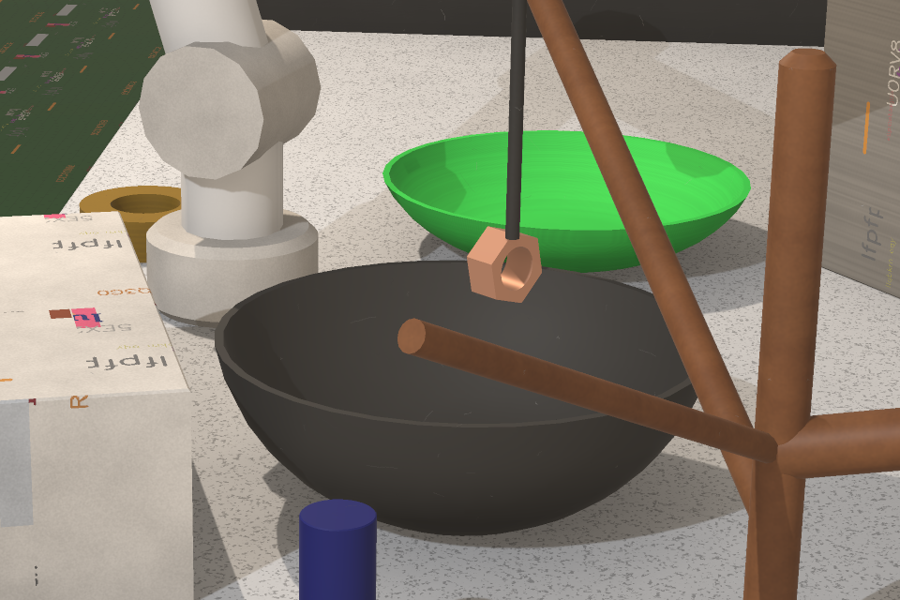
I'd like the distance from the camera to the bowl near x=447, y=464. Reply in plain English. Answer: The bowl near x=447, y=464 sits about 74.4 centimetres away.
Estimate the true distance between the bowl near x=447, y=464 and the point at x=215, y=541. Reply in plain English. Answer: approx 9.4 centimetres
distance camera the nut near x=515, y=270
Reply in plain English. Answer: Somewhere near 57.5 centimetres.
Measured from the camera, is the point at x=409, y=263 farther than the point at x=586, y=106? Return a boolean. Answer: true
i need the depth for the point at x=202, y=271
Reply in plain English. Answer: The depth is 98.1 centimetres.
